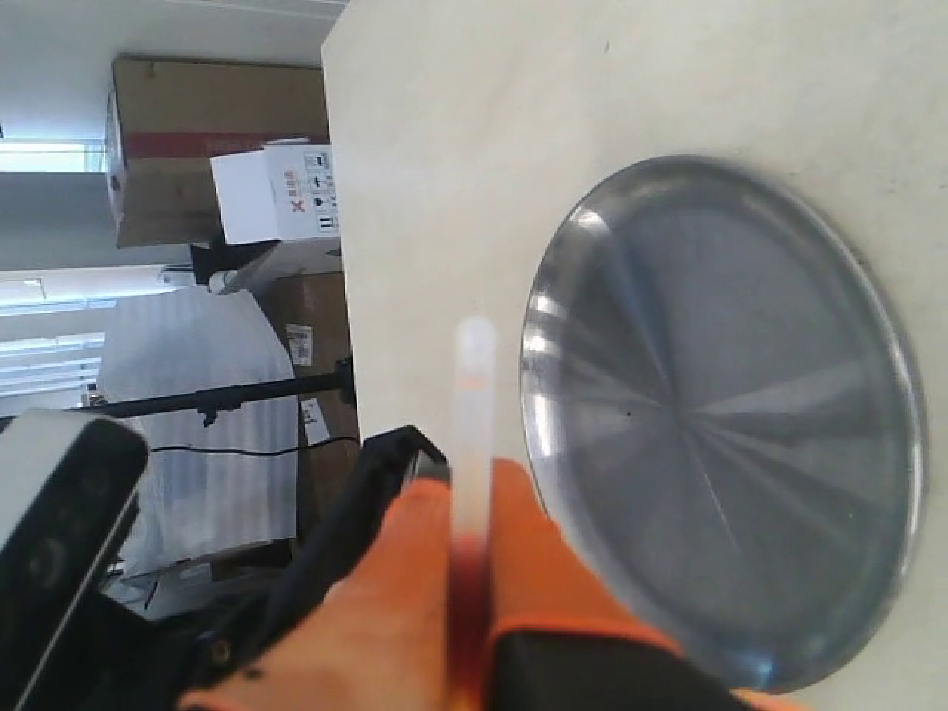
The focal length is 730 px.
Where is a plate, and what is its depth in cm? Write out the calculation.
Pixel: (726, 430)
Edges: (563, 222), (891, 605)
Apparent span = √((891 − 563)² + (605 − 222)²) = 504 px
Actual span ≈ 24.9 cm
Depth = focal length × actual span / apparent span = 730 × 24.9 / 504 = 36.1 cm
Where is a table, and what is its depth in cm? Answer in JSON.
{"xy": [445, 163], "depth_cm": 60.1}
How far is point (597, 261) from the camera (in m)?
0.421
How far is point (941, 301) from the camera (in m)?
0.261
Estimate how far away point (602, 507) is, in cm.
44.0
